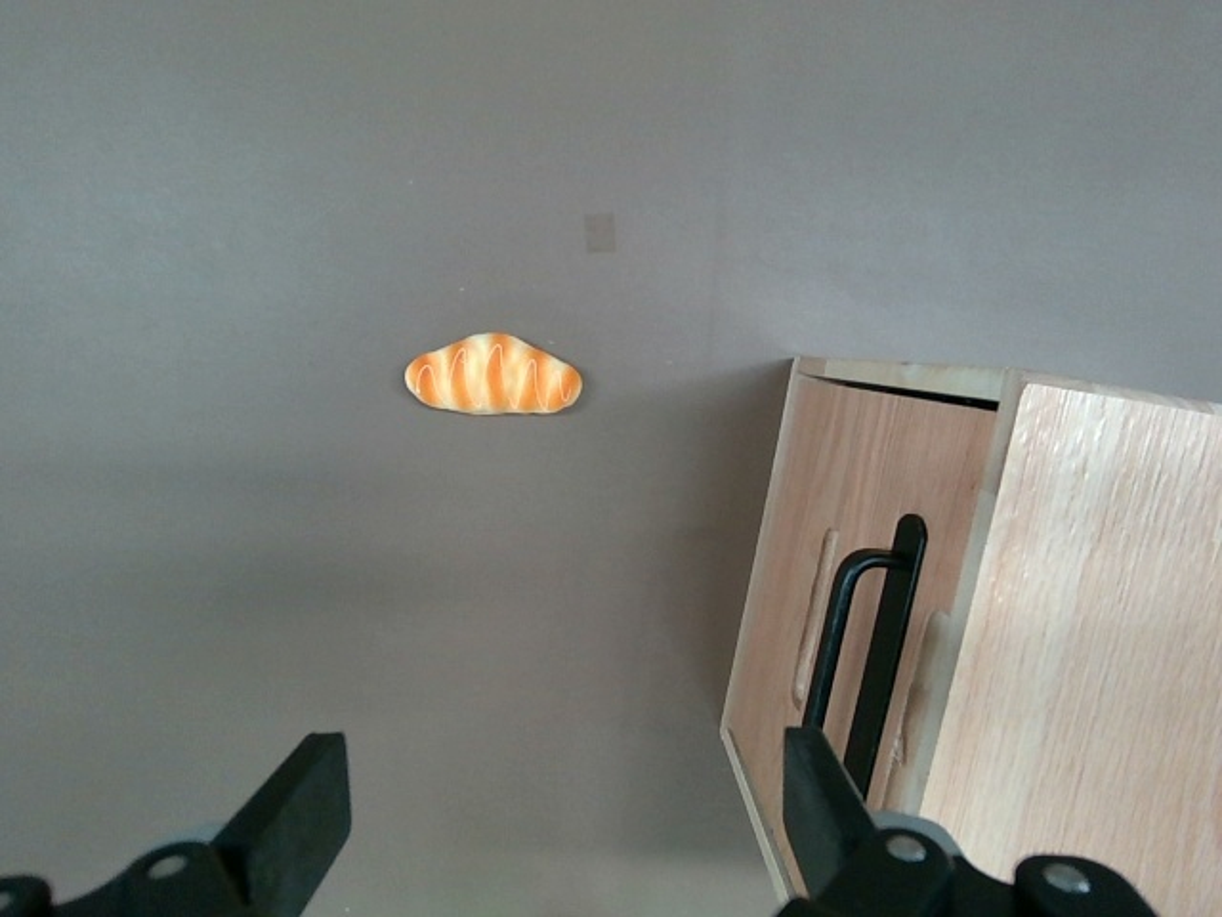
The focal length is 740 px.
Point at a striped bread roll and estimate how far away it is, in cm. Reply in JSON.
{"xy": [495, 373], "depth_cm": 56.6}
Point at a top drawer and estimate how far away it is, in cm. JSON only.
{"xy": [841, 516], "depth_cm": 46.7}
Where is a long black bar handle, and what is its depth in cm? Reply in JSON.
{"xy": [875, 640], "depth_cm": 38.7}
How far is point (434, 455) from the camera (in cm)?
61.1
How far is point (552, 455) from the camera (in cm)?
61.5
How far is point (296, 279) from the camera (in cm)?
58.5
